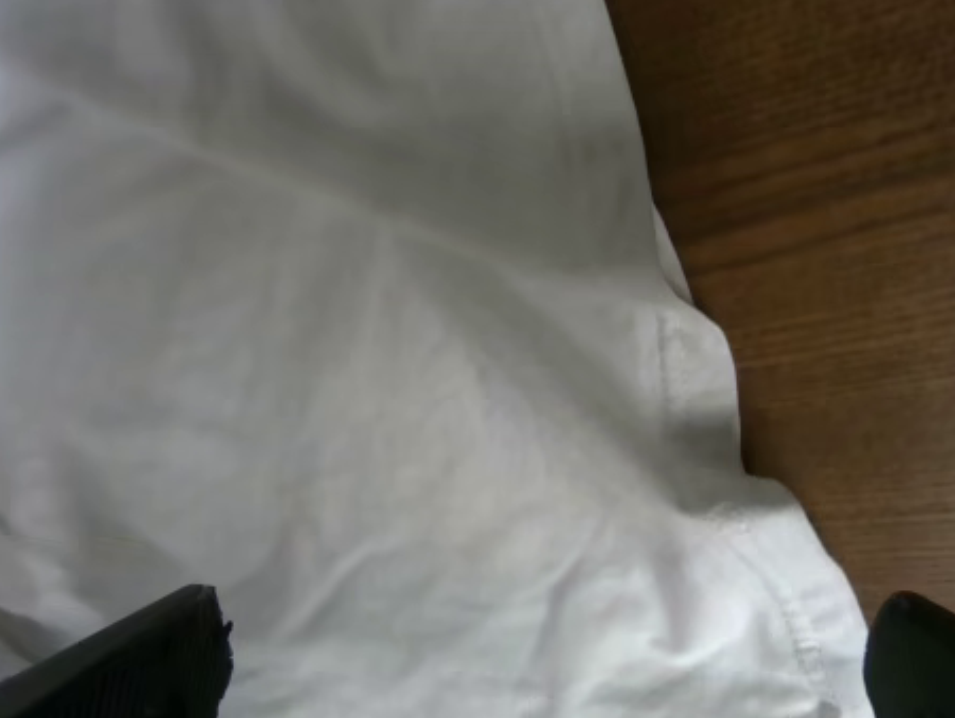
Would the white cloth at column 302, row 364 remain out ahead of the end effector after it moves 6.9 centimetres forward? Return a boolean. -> True
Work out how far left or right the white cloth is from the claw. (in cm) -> Left 8.8 centimetres
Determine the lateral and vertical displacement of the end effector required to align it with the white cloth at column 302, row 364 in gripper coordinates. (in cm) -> Left 8.8 centimetres, down 2.8 centimetres
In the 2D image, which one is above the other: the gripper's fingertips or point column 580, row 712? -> The gripper's fingertips
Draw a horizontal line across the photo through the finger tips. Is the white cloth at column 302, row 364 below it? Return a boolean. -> False
